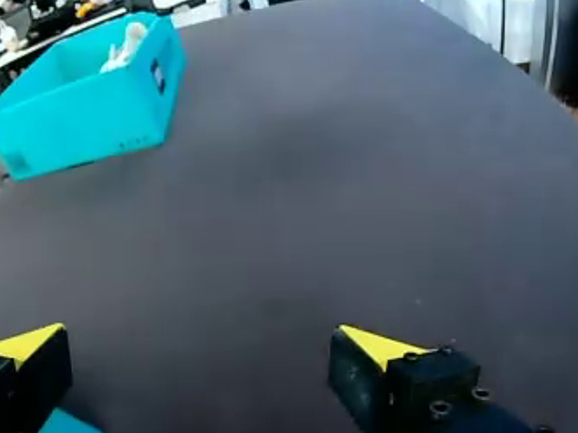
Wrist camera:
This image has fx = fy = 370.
- What is the distance between the camera and the spot at pixel (44,247)? Roughly is fine.
- 0.40 meters
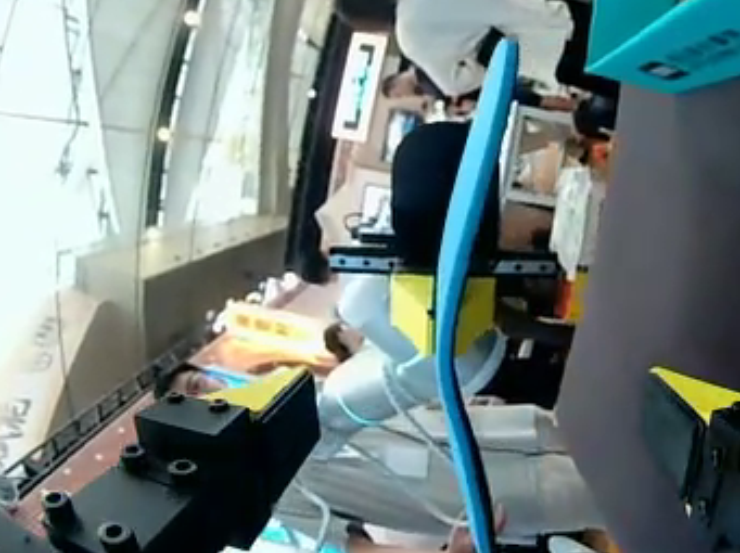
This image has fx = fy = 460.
- What is the distance between the camera and the spot at pixel (289,298)? Roughly is fine.
- 7.41 meters
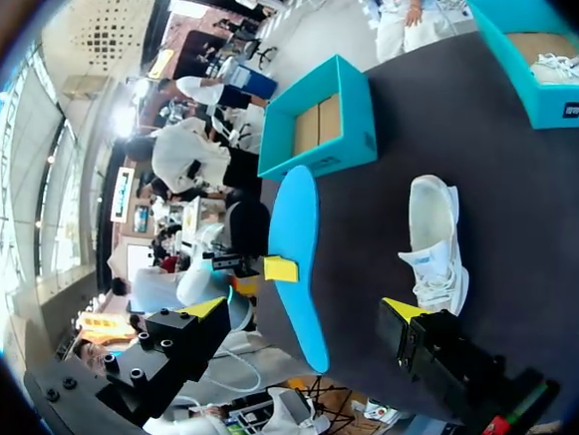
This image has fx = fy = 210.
- What is the distance between the camera and the spot at pixel (301,52)? Roughly is fine.
- 2.40 meters
